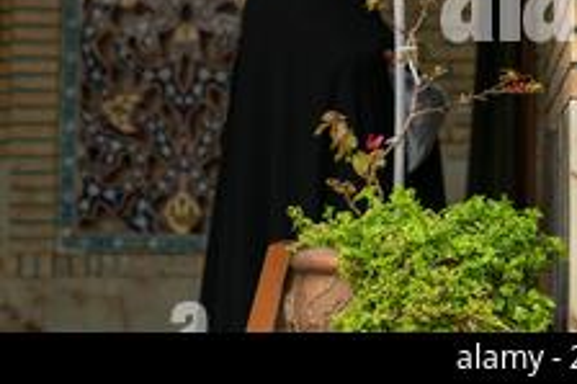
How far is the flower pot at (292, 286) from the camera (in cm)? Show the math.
Opposite edges: (254, 295), (351, 294)
True size ≈ 20.6 cm
Size in pixels = sqrt((351 - 254)^2 + (295 - 294)^2) = 97 px
Focal length ≈ 3810 px
Depth = focal length * true size / size in pixels = 3810 * 20.6 / 97 = 809.1 cm
